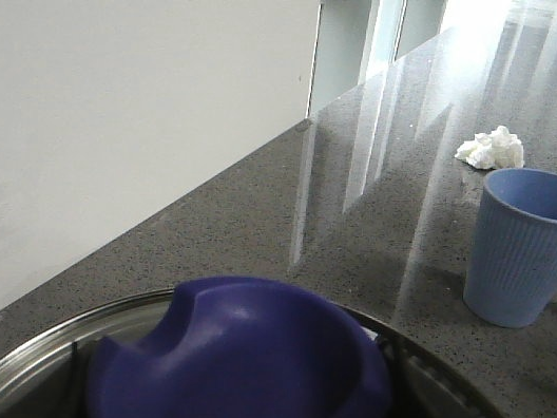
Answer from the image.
Quick one: lateral offset from the jaws to the pale light-blue ribbed cup at 525,238?
[A] left: 19 centimeters
[B] right: 19 centimeters
Answer:
[B]
Along the viewing direction, how far away is the pale light-blue ribbed cup at 525,238?
[A] 17 centimeters
[B] 24 centimeters
[C] 50 centimeters
[D] 35 centimeters
Answer:
[D]
